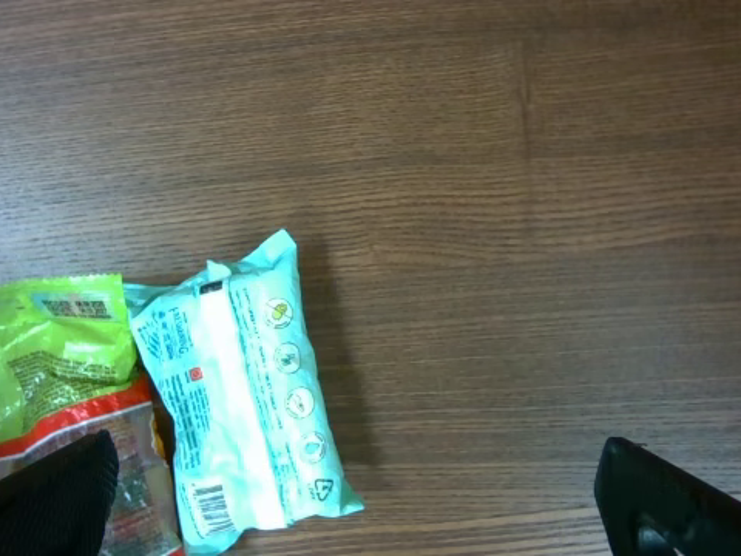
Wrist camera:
[request] Please estimate how far the packet at pixel (2, 376) lies ahead of the gripper tips along its pointing axis. Round it.
[reply] Approx. 0.11 metres.
[request] Left/right offset of the packet at pixel (2, 376) with respect to the end effector? Round it.
[reply] 0.16 metres to the left or so.
[request] If the gripper moves 0.06 metres in the direction it points, is it still short of the teal pack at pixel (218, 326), or not?
[reply] Yes.
[request] Check: the teal pack lies to the left of the end effector?
[reply] Yes.
